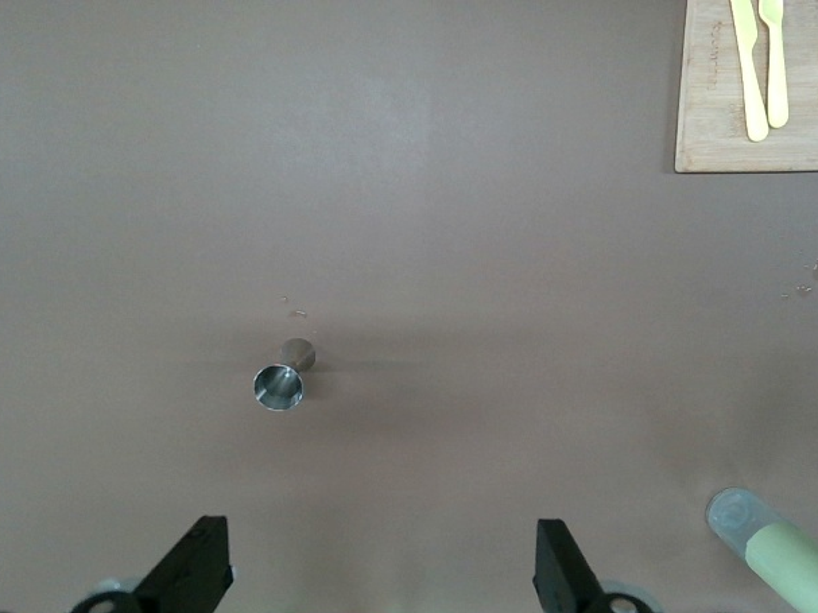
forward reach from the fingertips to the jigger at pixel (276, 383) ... 35 cm
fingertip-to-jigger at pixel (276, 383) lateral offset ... 13 cm left
